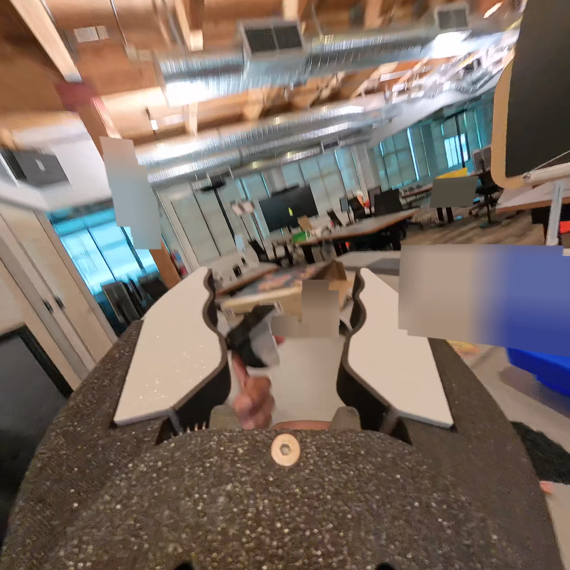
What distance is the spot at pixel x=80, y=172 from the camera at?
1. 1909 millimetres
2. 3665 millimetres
2.
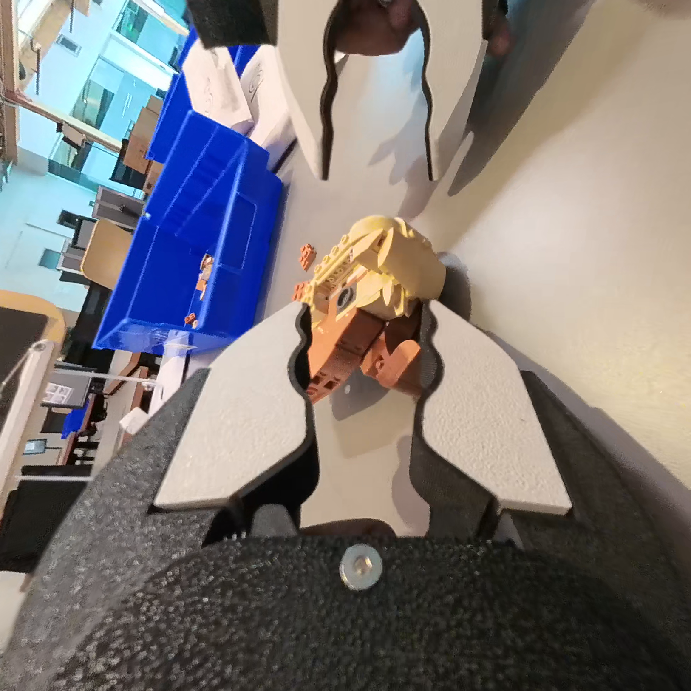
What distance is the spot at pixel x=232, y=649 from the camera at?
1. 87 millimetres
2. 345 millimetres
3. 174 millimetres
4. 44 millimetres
4.
